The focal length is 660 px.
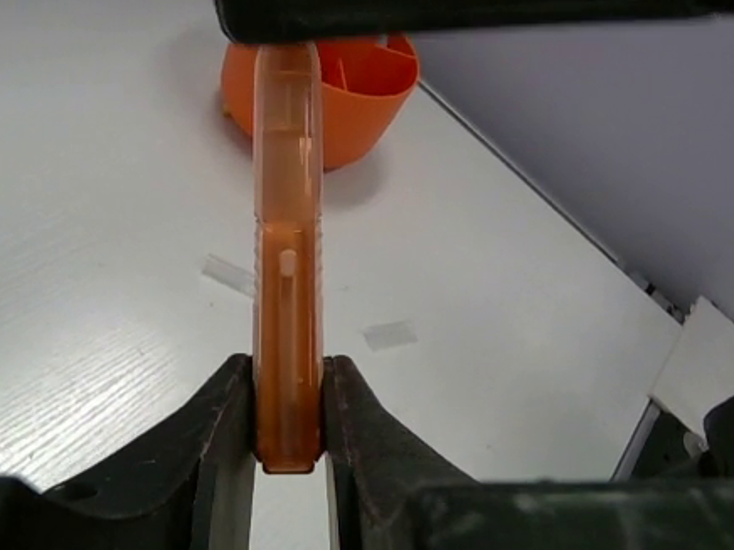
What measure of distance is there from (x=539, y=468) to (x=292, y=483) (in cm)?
19.3

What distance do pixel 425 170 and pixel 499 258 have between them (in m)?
0.109

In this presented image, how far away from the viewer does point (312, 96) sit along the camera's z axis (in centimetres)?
13.0

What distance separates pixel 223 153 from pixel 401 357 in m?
0.213

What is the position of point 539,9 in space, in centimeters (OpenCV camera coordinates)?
(2.8, -4.3, 10.9)

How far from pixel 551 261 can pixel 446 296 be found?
150mm

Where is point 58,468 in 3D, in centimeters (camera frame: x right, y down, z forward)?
(-15.9, 10.0, 32.4)

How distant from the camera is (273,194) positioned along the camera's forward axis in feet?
0.420

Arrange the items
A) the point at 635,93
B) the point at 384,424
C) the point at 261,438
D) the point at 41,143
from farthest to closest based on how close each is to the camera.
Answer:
the point at 635,93, the point at 41,143, the point at 261,438, the point at 384,424

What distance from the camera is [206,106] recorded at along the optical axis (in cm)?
54.2

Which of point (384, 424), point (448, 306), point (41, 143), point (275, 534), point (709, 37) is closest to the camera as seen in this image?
point (384, 424)

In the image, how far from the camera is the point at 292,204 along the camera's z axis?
0.128 metres

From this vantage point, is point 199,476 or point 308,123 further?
point 308,123

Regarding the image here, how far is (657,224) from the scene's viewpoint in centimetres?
71.3

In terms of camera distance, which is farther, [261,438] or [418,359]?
[418,359]

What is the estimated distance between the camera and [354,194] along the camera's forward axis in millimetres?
563

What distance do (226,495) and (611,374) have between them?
1.830ft

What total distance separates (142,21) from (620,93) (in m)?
0.464

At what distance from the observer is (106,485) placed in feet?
0.237

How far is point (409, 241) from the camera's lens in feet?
1.837

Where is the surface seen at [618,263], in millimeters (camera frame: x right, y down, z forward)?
(267, -12, 722)

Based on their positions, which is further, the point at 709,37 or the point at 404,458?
the point at 709,37

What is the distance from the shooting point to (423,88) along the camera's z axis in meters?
0.751
